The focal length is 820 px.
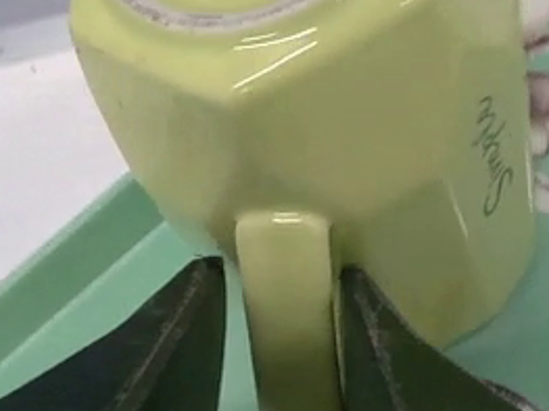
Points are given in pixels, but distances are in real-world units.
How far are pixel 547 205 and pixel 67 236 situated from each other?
0.130 meters

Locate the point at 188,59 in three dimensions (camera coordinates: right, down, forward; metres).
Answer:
(-0.011, -0.020, 0.110)

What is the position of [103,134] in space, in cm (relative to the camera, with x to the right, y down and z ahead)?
(-5.2, -2.2, 25.1)

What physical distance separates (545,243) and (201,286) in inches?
4.66

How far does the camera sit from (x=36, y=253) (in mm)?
228

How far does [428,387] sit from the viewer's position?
0.089m

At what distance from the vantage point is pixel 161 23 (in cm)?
11.3

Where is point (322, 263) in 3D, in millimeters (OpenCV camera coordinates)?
(8, 9, 129)

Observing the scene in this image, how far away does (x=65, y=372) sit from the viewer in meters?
0.096

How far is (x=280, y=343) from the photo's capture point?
0.439ft

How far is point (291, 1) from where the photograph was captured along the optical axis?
0.109m

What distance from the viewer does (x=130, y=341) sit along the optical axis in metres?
0.106

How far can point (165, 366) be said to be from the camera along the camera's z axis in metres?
0.096

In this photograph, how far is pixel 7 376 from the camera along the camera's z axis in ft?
0.774
